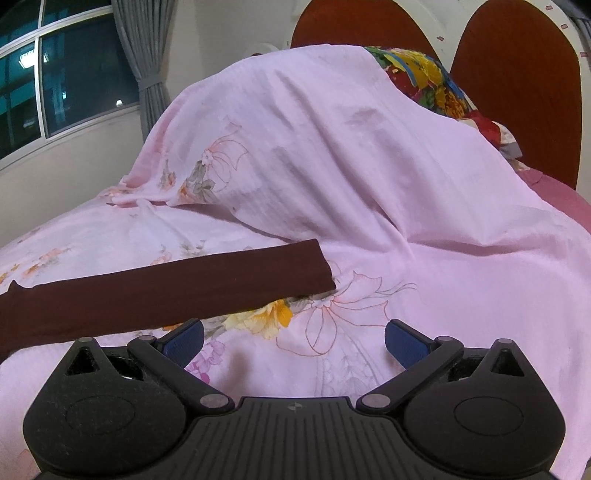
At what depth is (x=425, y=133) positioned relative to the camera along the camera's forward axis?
282 millimetres

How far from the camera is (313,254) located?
28.7cm

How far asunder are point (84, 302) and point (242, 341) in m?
0.21

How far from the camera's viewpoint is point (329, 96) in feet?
0.86

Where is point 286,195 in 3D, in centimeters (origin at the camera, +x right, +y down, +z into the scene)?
(-0.8, -6.5, 30.7)

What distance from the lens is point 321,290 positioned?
0.24 metres

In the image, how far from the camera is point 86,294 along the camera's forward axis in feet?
0.87

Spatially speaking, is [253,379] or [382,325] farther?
[382,325]

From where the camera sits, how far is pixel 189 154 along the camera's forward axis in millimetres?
452

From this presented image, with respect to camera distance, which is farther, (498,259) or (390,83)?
(390,83)

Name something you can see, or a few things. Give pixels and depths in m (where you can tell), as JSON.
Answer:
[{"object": "pink sheet", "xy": [332, 147], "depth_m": 0.271}, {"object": "bare sheet", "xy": [461, 295], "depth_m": 0.201}, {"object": "colourful pillow", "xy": [424, 77], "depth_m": 0.374}, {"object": "red-brown headboard", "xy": [517, 92]}, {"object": "garment", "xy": [166, 291], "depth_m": 0.259}]

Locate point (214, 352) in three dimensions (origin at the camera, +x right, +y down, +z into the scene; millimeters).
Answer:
(-57, 71, 184)

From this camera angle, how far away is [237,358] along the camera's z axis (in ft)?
0.59

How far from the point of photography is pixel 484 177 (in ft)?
0.88

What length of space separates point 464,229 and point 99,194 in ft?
3.98

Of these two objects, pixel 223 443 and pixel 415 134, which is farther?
pixel 415 134

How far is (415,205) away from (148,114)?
1.80m

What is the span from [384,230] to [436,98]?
34.2 centimetres
